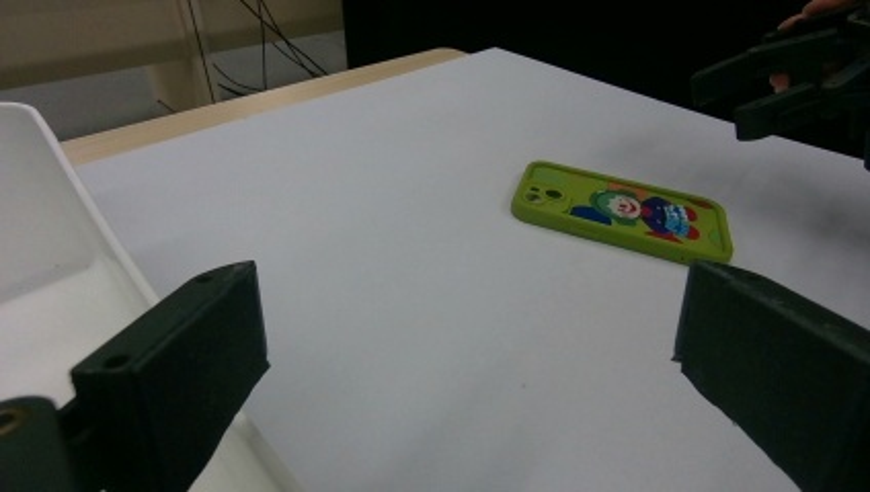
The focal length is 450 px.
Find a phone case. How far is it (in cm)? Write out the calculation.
Pixel: (663, 222)
Edges: (517, 186), (728, 239)
Apparent size = √((728 − 517)² + (239 − 186)²) = 218 px
True size ≈ 15.6 cm
Depth = focal length × true size / apparent size = 450 × 15.6 / 218 = 32.2 cm
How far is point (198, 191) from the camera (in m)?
0.335
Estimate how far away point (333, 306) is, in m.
0.254
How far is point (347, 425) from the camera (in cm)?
19.8
